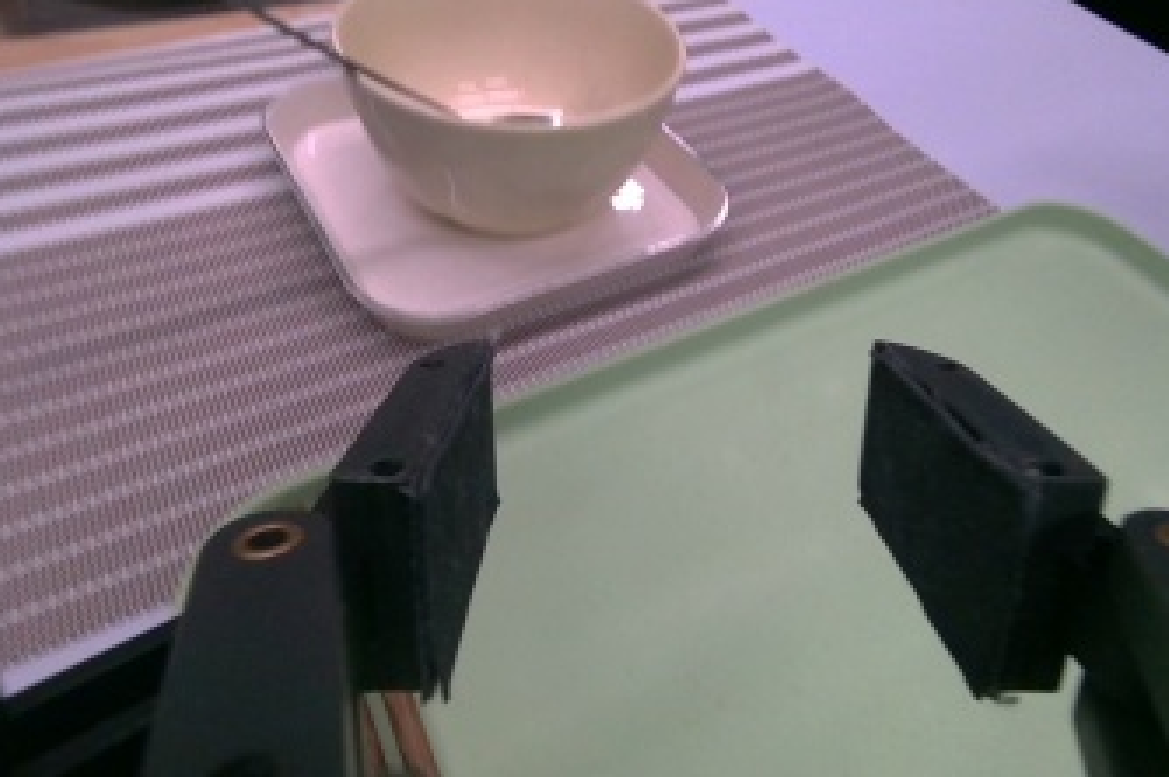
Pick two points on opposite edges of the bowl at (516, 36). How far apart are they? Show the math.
Actual size ≈ 10.1 cm
Opposite edges: (351, 96), (670, 96)
Size in pixels = 670 − 351 = 319 px
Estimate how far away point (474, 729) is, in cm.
17.7
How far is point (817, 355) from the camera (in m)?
0.269
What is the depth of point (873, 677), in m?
0.196
